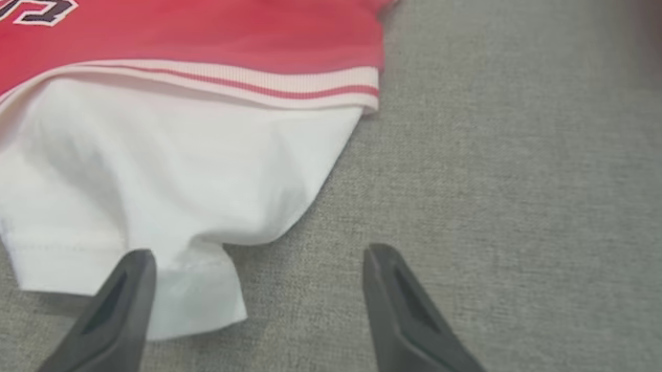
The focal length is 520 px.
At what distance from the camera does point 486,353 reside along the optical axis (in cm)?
13.6

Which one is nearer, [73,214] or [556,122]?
[73,214]

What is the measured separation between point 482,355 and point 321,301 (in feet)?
0.142

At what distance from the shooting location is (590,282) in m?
0.148

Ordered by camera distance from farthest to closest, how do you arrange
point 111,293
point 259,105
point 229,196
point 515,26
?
point 515,26
point 259,105
point 229,196
point 111,293

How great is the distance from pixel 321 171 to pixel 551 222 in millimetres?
68

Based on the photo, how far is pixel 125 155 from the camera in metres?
0.140

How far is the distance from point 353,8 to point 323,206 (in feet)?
0.270

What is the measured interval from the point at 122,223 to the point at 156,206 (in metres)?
0.013

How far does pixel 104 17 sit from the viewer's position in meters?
0.226

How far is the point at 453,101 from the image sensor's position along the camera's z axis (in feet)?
0.622

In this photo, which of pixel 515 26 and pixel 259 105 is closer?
pixel 259 105

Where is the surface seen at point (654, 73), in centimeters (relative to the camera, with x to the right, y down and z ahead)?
(11.1, -3.9, 19.9)

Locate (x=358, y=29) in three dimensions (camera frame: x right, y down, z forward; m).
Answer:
(0.009, -0.057, 0.195)

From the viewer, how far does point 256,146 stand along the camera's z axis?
0.157 m

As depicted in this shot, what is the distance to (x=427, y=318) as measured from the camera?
0.093 metres

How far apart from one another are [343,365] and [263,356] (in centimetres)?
2.1

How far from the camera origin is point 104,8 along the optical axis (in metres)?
0.232

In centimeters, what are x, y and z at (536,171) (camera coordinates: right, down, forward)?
(6.2, -0.4, 17.1)

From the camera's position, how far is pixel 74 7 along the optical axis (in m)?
0.232

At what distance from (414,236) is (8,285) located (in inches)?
4.99

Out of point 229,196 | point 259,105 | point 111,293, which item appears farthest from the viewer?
point 259,105

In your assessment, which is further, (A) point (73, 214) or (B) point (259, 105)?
(B) point (259, 105)
